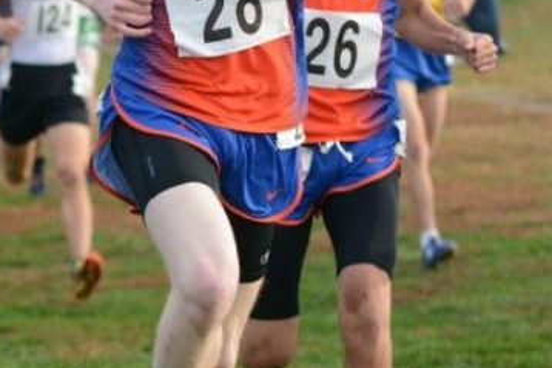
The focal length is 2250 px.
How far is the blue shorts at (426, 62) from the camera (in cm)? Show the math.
Endpoints: (394, 59), (452, 80)
Actual span ≈ 32.3 cm
Span in pixels = √((452 − 394)² + (80 − 59)²) = 62 px
Distance = focal length × actual span / span in pixels = 2250 × 32.3 / 62 = 1172.2 cm
